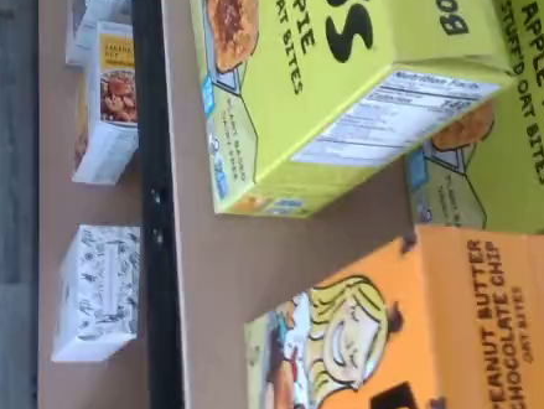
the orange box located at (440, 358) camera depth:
19.3 centimetres
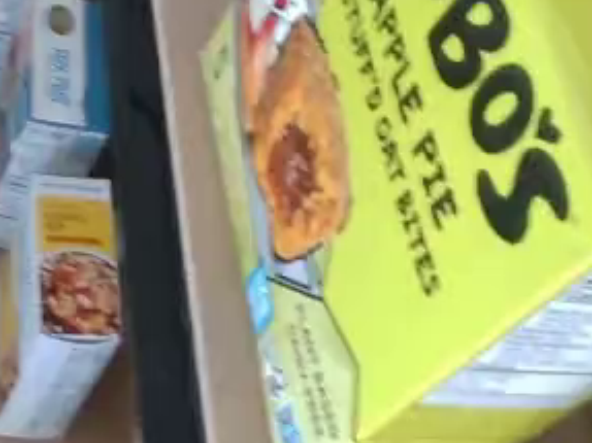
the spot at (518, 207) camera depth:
25.2 centimetres
